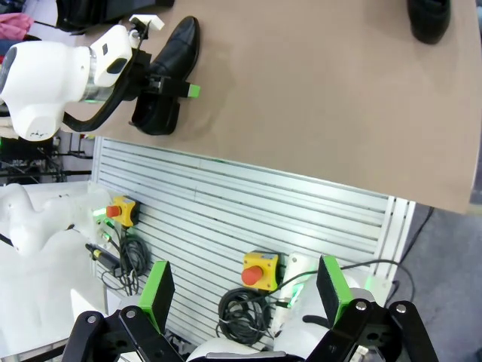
The yellow emergency-stop box @ (257, 269) has a width of 0.073 m.
distance from the yellow emergency-stop box @ (257, 269) to the slatted base rail @ (248, 195) is roughly 0.180 m
